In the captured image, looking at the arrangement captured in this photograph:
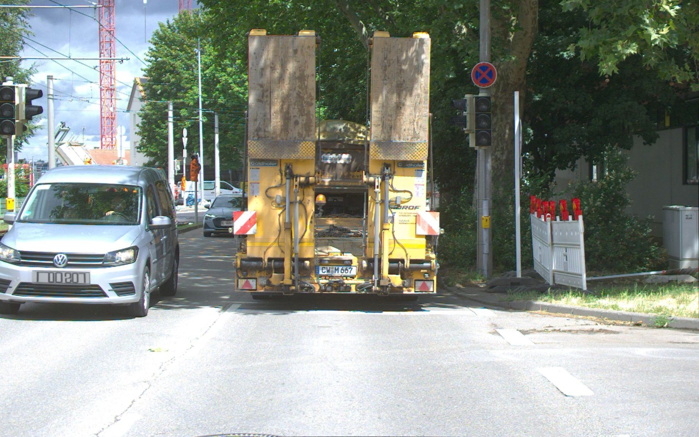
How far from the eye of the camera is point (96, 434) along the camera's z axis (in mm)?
7828

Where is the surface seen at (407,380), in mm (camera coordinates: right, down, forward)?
(493, 1334, 10093)

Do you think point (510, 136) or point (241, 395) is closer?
point (241, 395)

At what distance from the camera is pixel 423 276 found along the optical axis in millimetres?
15320

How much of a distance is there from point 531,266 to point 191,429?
38.2 feet

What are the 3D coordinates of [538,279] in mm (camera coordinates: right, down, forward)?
(2864, 964, 18631)

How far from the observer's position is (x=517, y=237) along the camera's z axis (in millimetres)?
21462

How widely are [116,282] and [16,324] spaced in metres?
1.30

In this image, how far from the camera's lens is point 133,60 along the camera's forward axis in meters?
41.1

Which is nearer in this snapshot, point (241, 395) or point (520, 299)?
point (241, 395)

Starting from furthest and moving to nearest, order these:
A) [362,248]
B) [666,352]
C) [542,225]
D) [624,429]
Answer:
[542,225] > [362,248] > [666,352] > [624,429]

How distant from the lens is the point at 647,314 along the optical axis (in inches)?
564

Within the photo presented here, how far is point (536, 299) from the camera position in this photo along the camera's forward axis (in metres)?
16.5

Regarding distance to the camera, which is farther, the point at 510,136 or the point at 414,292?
the point at 510,136

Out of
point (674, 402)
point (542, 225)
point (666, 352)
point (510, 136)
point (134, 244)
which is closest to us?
point (674, 402)

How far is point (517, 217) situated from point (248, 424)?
1394cm

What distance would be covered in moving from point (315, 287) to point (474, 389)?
5992 millimetres

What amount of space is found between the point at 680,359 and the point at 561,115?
47.6ft

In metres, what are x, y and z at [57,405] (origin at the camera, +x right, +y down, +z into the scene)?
(-2.02, 1.33, 8.70)

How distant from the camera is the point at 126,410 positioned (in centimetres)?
856

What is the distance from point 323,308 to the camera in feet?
52.0

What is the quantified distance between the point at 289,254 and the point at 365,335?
7.99 ft

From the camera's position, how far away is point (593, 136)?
24.8m
